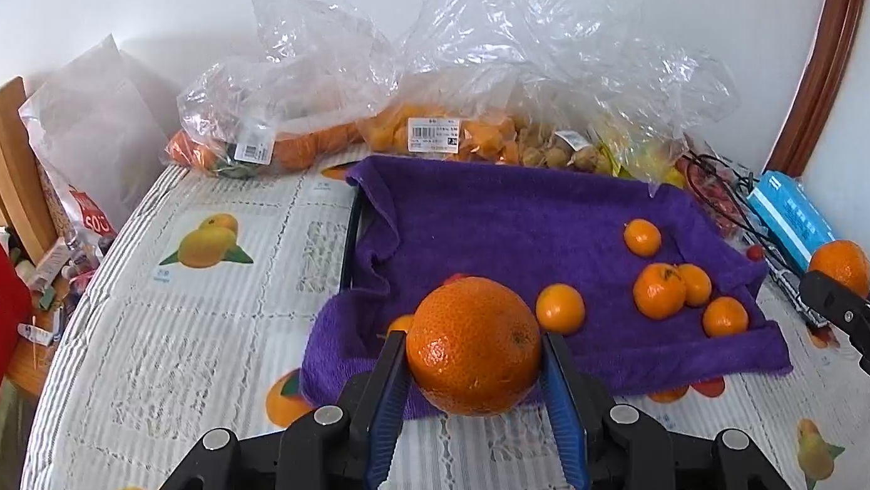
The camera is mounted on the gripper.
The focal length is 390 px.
[INFO] the large orange at (472,344)_width: 38 mm
[INFO] the purple towel range from camera: 337 mm
